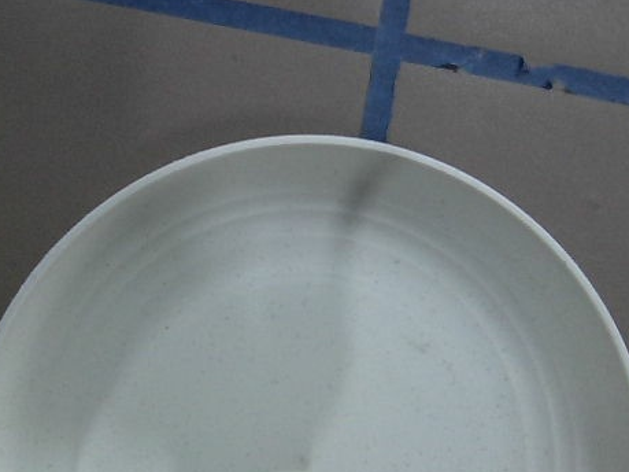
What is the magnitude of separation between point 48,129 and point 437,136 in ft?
0.437

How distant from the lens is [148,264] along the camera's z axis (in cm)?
20.0

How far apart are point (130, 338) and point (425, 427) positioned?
101 millimetres

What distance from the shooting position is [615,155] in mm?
234

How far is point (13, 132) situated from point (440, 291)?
0.153 metres

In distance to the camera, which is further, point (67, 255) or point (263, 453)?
point (263, 453)

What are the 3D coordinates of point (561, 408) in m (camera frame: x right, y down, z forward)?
(0.080, 0.056, 0.210)

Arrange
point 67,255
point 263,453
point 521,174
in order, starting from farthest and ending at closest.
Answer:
point 521,174, point 263,453, point 67,255

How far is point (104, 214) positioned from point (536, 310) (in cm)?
13.8

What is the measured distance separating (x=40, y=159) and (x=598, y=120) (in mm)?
194

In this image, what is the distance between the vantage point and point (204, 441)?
0.202 metres

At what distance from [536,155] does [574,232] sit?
30mm

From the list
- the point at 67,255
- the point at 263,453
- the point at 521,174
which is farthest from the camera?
the point at 521,174

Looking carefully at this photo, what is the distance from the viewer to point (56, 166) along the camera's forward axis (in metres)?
0.211

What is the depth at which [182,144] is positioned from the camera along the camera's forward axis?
216 millimetres

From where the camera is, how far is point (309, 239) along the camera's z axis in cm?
21.2

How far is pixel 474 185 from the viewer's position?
198 millimetres

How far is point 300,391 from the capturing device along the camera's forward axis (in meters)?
0.208

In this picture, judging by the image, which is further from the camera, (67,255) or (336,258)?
(336,258)

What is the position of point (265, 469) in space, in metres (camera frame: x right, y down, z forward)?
(-0.016, 0.076, 0.203)

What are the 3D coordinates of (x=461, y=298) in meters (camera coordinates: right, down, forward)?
(0.049, 0.021, 0.216)

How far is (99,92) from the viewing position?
215 millimetres
